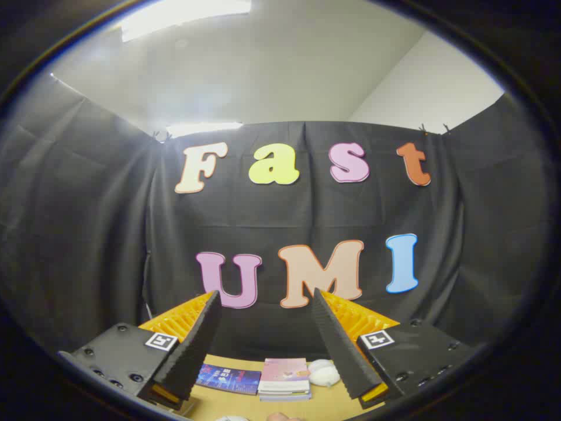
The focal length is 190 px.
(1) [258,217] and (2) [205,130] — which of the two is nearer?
(1) [258,217]

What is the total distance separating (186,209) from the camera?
2.847 ft

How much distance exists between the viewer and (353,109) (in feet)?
5.904

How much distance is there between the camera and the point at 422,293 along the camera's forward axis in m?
0.664

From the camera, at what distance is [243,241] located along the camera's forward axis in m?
0.812

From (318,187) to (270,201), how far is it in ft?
0.758

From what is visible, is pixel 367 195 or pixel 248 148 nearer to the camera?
pixel 367 195

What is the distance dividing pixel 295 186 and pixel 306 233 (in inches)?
9.83

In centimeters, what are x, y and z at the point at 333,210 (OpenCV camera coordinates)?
(23.4, -0.3, 82.7)

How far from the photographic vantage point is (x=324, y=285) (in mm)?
740

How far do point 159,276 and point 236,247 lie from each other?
47.1 cm

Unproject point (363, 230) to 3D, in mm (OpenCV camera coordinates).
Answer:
(368, 99, 786)

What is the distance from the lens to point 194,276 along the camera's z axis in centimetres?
78.7

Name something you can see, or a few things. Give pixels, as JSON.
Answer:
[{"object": "table", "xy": [222, 404]}]

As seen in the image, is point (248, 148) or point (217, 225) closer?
point (217, 225)

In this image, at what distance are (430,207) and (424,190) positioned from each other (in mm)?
105

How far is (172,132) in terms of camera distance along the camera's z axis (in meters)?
1.195

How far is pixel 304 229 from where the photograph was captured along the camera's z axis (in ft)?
2.653
